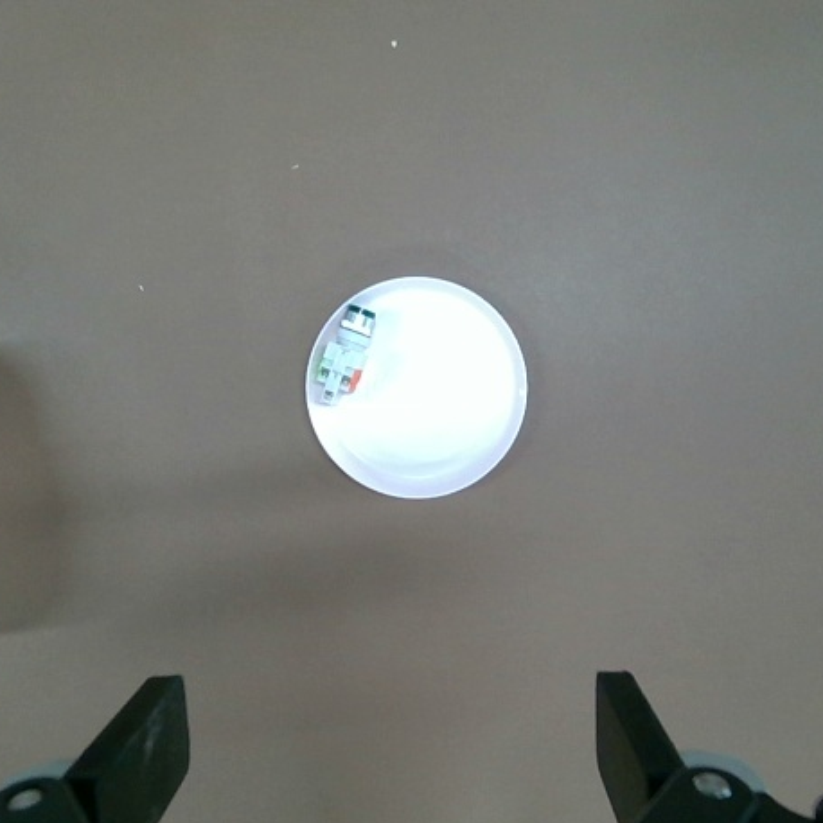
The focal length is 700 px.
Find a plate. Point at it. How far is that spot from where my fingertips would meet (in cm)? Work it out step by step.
Where the fingertips would meet: at (391, 687), depth ≈ 16.4 cm
Plate: at (430, 417), depth ≈ 59.6 cm
Ahead = object depth - fingertip depth = 59.6 - 16.4 = 43.2 cm
Right of the fingertips ≈ 0.5 cm
Down from the fingertips ≈ -7.4 cm
Straight-line distance = sqrt(ahead^2 + right^2 + down^2) = sqrt(43.2^2 + 0.5^2 + (-7.4)^2) = 43.8 cm
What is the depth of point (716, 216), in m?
0.58
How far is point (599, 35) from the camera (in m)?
0.56
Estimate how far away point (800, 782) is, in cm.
62.5
